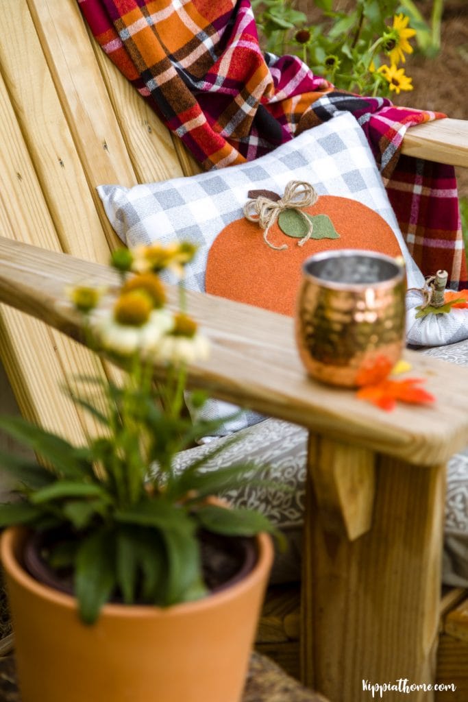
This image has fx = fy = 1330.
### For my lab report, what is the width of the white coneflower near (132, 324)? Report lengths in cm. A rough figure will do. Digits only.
7

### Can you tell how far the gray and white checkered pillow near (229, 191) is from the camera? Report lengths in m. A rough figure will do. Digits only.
1.80

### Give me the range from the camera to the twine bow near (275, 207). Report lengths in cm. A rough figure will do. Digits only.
178

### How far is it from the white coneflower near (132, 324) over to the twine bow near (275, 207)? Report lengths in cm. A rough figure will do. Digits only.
71

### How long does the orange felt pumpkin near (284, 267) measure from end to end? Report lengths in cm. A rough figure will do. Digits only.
25

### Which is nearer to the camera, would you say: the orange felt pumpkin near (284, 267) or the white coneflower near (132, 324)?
white coneflower

